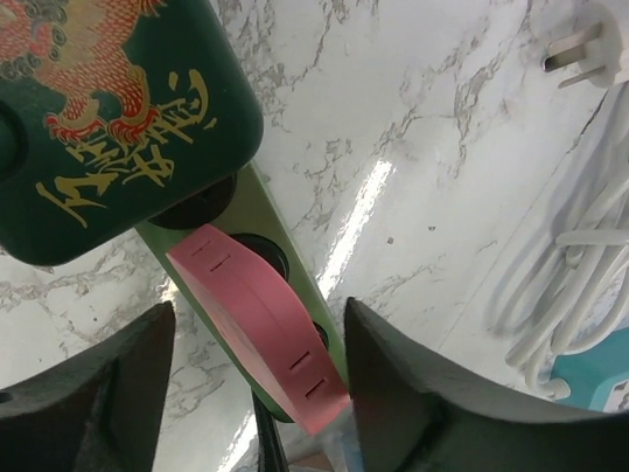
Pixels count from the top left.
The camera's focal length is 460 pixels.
> If the plug at (596,44) were stacked directly on top of the light green socket strip at (251,213), which way would the plug at (596,44) have to shift sideways in the image: left or right?
left
> If the image were rotated by 180 degrees, would the plug at (596,44) lie to the right or left of the light green socket strip at (251,213)?
left
